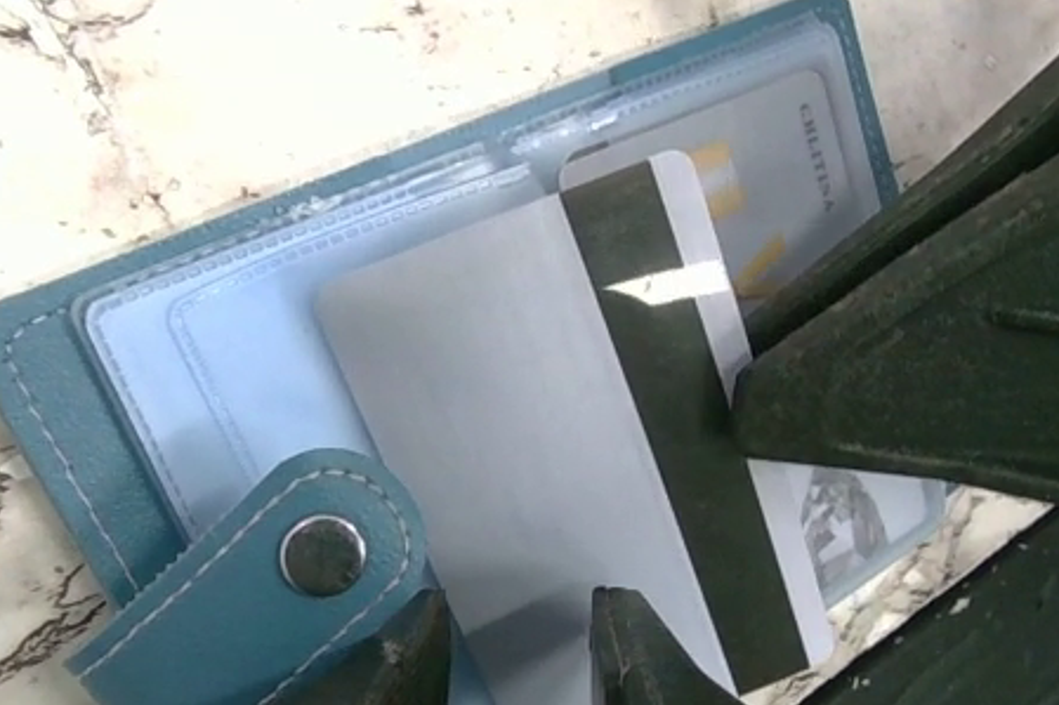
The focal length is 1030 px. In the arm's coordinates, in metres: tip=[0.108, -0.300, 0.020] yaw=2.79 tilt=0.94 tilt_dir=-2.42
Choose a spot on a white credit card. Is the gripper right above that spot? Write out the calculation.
White credit card: at (527, 340)
Where the gripper would land: (516, 608)
Error right in the image: about -0.001 m
Error up in the image: about 0.039 m
Image right, in the arm's axes = (cos(yaw), sin(yaw)) = (cos(2.79), sin(2.79)) = (-0.939, 0.344)
Image up, in the arm's axes = (-sin(yaw), cos(yaw)) = (-0.344, -0.939)
Move = error right * image right + error up * image up = -0.001 * (-0.939, 0.344) + 0.039 * (-0.344, -0.939) = (-0.012, -0.037) m
Goal = tip + move = (0.108, -0.300) + (-0.012, -0.037) = (0.096, -0.337) m
Distance to move = sqrt((-0.012)^2 + (-0.037)^2) = 0.039 m
Lined up (within 0.02 m)? 0.039 >= 0.02, so no
